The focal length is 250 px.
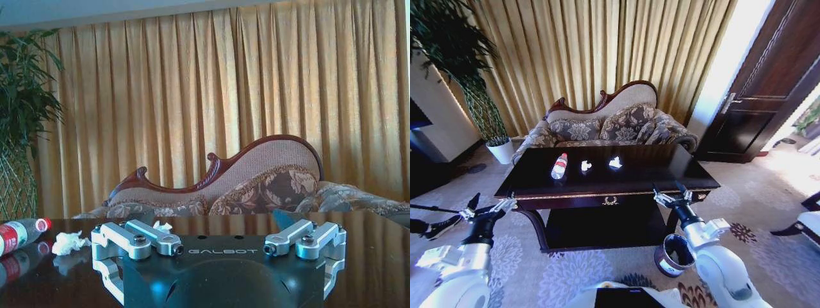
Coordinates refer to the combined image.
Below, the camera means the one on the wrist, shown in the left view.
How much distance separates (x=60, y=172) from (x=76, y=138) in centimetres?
40.1

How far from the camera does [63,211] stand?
8.673ft

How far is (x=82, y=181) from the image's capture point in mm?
2612

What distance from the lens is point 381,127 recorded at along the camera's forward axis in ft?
7.662

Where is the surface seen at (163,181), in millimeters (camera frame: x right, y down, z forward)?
(-388, 259, 2539)

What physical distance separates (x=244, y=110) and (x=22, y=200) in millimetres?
2053

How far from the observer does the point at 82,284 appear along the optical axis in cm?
39.7

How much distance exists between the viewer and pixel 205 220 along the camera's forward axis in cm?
70.0

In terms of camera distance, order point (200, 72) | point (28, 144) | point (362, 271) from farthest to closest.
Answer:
point (200, 72) → point (28, 144) → point (362, 271)

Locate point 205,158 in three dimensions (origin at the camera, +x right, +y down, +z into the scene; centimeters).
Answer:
(3.8, 2.5, 248.0)

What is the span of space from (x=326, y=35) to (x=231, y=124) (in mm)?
1232

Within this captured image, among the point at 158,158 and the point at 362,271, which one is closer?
the point at 362,271

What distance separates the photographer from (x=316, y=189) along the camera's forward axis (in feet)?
5.204

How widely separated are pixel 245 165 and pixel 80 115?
1824mm

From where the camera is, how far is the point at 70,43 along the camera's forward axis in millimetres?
2595

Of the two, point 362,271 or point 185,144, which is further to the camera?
point 185,144

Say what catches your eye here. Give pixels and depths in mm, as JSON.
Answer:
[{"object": "bottle", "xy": [19, 234], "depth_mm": 548}, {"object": "tabletop", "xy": [371, 257], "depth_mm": 431}, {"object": "wad", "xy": [69, 241], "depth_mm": 522}]

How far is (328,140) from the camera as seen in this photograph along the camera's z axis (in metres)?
2.387
